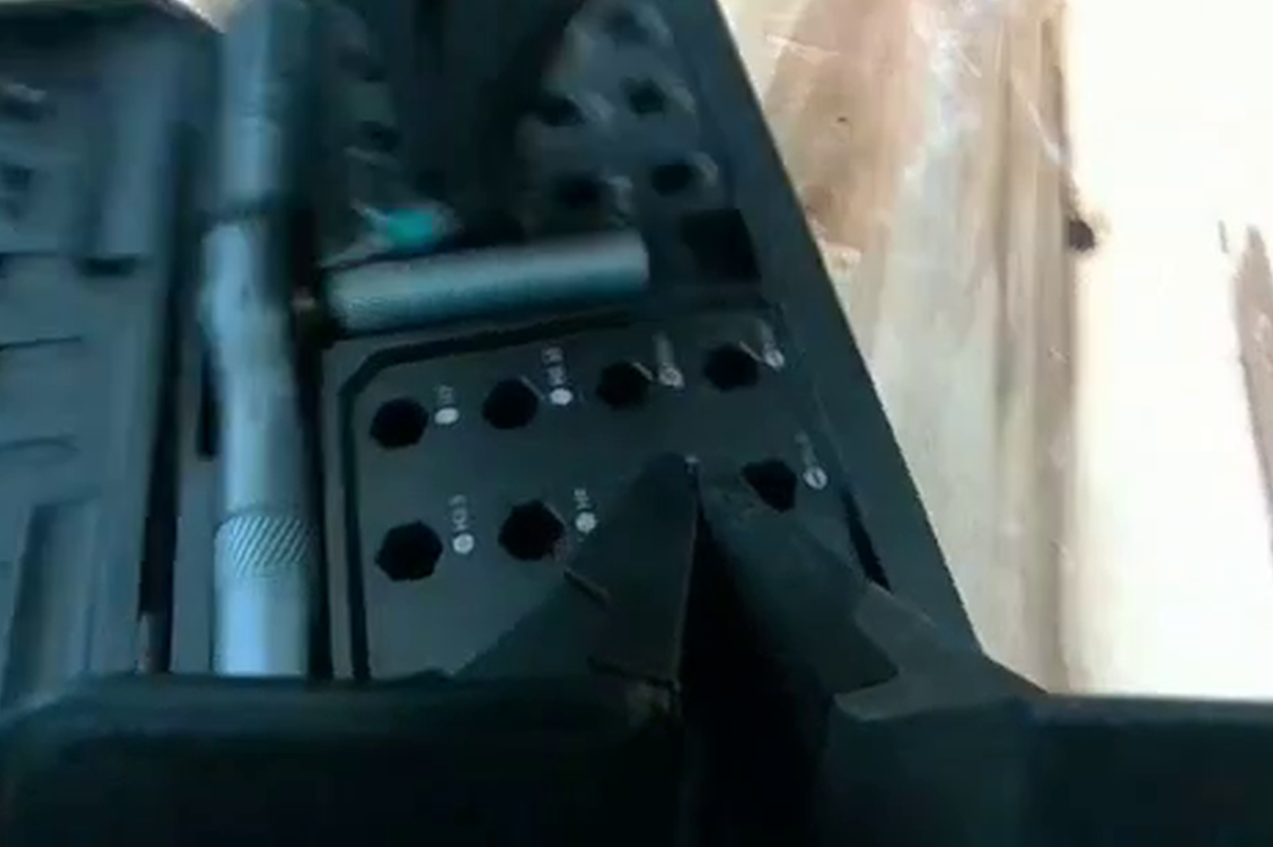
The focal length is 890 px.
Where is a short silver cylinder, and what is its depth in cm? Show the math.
Pixel: (490, 279)
Endpoints: (327, 305), (646, 264)
Size in pixels = √((646 − 327)² + (305 − 264)²) = 322 px
True size ≈ 4.9 cm
Depth = focal length × true size / size in pixels = 890 × 4.9 / 322 = 13.5 cm
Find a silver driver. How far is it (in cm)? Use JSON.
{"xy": [257, 408], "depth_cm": 12.3}
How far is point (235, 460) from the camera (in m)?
0.120
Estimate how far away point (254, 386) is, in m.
0.125
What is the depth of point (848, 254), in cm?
17.7
